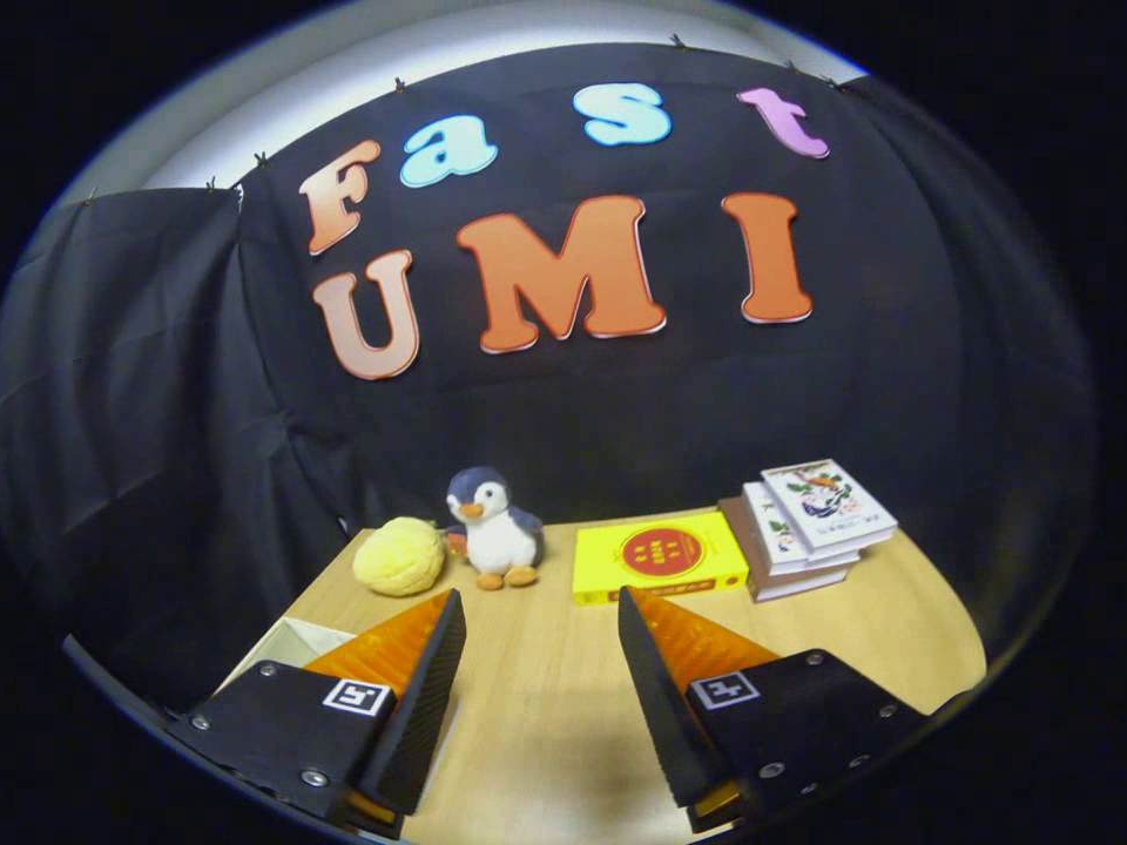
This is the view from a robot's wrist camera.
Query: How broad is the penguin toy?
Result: Around 4.6 inches
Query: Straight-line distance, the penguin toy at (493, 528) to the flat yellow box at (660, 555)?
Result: Around 10.2 inches
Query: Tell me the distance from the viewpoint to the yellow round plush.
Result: Around 22.3 inches
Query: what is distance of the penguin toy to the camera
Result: Around 22.9 inches
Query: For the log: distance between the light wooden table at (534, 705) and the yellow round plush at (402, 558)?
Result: Around 13.3 inches
